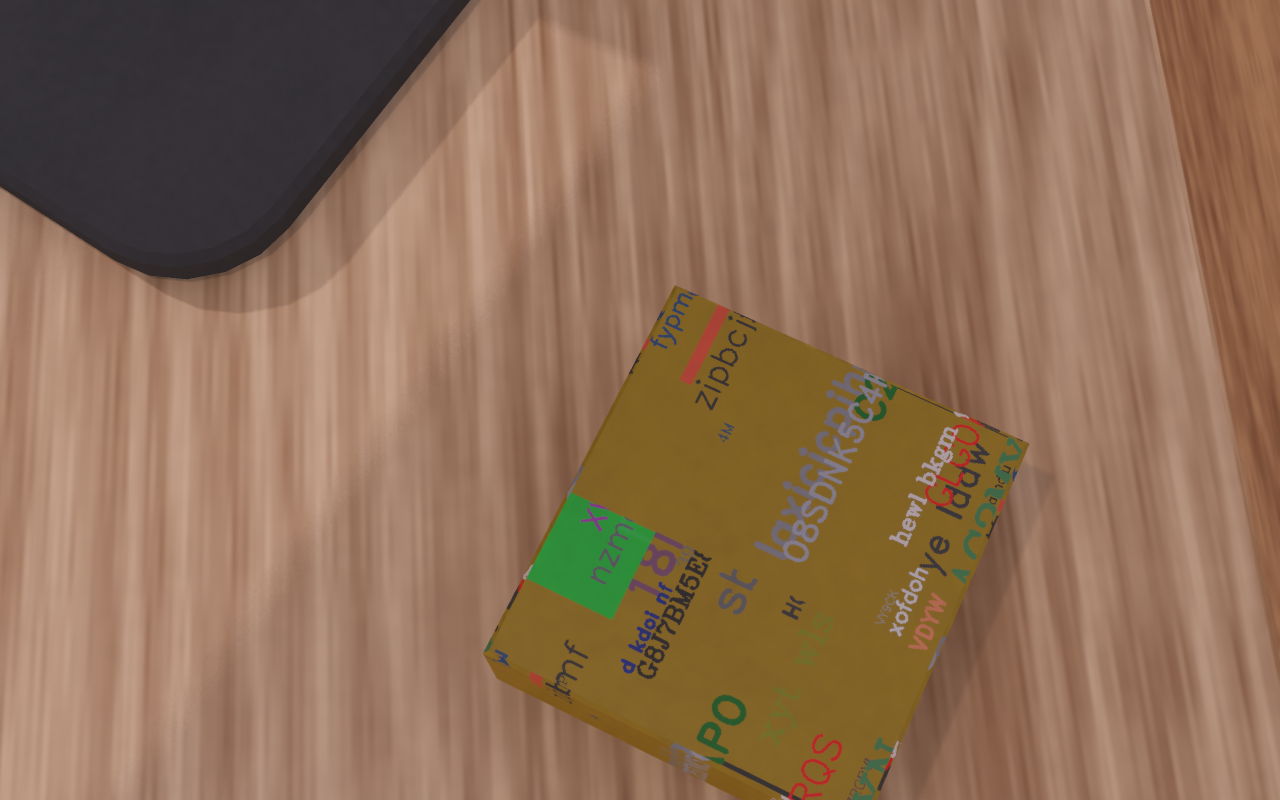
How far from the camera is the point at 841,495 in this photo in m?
0.285

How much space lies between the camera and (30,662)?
306 mm

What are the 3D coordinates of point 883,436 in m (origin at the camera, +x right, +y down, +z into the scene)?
(0.044, 0.007, 0.289)

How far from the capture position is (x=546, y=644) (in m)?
0.277

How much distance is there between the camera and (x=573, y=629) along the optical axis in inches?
10.94

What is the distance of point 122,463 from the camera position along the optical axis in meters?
0.318

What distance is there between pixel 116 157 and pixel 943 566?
0.185 metres

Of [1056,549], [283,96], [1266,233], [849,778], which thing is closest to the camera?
[849,778]

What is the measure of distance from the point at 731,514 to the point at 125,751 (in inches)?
4.81

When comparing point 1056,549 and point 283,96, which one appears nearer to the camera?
point 1056,549

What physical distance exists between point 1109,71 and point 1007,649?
0.129 m

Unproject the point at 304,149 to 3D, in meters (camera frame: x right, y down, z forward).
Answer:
(-0.069, -0.051, 0.329)

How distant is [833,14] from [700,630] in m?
0.147

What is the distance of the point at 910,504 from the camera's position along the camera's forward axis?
28.5 cm

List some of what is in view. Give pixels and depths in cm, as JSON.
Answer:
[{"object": "box", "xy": [756, 560], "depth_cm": 28.2}]

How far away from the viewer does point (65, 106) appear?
13.11 inches

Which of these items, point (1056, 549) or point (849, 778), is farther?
point (1056, 549)

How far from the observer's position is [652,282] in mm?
330
